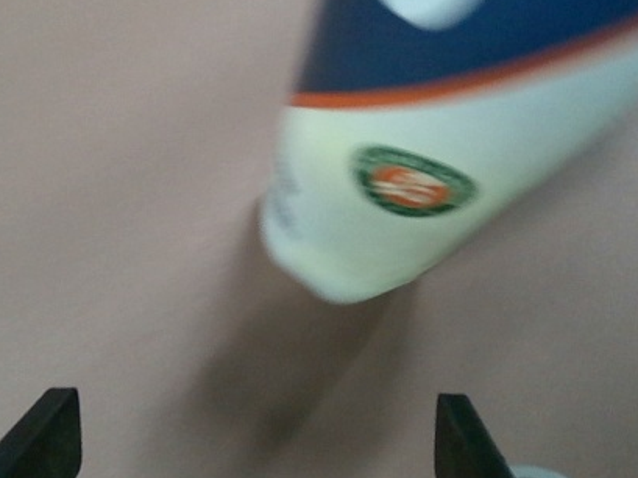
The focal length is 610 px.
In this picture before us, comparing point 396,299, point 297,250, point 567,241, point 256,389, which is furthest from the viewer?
point 567,241

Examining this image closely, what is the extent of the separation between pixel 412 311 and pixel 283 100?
0.110 m

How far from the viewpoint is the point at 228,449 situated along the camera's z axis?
22.3 cm

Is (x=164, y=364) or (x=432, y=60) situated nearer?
(x=432, y=60)

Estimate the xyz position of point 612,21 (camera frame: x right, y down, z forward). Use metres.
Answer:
(0.046, -0.034, 0.093)

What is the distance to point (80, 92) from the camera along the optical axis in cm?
25.6

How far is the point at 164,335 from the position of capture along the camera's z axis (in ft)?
0.759

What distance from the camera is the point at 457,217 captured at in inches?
6.24

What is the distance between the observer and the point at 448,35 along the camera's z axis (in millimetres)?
109

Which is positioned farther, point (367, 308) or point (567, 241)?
point (567, 241)

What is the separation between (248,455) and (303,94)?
13.5cm

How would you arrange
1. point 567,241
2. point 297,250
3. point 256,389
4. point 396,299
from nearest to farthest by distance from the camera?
point 297,250 < point 256,389 < point 396,299 < point 567,241

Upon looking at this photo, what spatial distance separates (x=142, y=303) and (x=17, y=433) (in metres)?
0.109

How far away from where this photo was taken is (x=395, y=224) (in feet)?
0.543

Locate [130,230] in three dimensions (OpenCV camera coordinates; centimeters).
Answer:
(-7.6, -0.4, 24.2)

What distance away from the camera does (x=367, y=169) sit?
0.151 metres

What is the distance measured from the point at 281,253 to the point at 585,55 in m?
0.143

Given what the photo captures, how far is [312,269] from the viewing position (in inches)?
8.51

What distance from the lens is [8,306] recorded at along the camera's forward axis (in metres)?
0.223

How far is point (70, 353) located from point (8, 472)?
0.111 metres

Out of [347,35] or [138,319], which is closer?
[347,35]

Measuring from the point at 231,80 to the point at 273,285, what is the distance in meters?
0.098

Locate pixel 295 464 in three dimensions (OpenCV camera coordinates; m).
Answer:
(-0.009, 0.082, 0.226)
